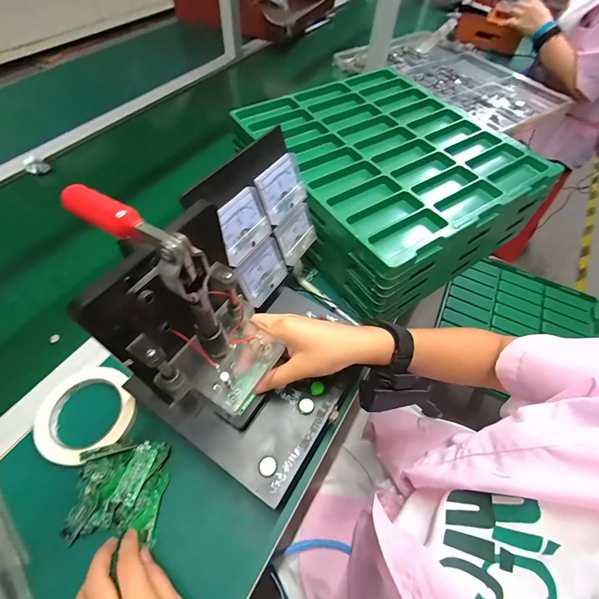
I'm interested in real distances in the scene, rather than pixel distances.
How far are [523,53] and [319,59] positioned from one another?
650 mm

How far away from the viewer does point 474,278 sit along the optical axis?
868mm

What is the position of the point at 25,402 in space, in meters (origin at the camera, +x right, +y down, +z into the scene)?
(-0.326, 0.123, 0.379)

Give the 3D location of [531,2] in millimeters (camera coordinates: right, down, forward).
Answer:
(680, -870, 932)

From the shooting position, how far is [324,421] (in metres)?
0.340

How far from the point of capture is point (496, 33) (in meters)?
0.970

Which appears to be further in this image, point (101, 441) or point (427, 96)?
point (427, 96)

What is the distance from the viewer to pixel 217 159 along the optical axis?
1.967ft

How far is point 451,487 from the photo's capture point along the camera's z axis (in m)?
0.274

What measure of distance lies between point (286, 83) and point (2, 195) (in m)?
1.064

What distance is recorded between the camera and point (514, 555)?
0.719 ft

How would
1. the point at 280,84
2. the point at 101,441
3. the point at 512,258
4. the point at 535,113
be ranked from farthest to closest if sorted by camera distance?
the point at 512,258 > the point at 280,84 > the point at 535,113 > the point at 101,441

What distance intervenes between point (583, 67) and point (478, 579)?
114.4 cm

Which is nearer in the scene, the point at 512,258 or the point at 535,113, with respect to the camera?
the point at 535,113

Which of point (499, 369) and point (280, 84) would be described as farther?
point (280, 84)

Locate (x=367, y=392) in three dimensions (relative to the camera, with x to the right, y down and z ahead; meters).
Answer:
(0.072, 0.098, 0.336)

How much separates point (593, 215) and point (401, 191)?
1770mm

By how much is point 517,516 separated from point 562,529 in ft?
0.092

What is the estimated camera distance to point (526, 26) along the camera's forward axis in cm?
92.7

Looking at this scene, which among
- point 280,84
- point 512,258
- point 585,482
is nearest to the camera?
point 585,482

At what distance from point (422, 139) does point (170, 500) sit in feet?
2.001

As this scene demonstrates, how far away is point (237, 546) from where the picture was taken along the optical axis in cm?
33.6

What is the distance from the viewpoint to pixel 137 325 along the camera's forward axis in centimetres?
25.2
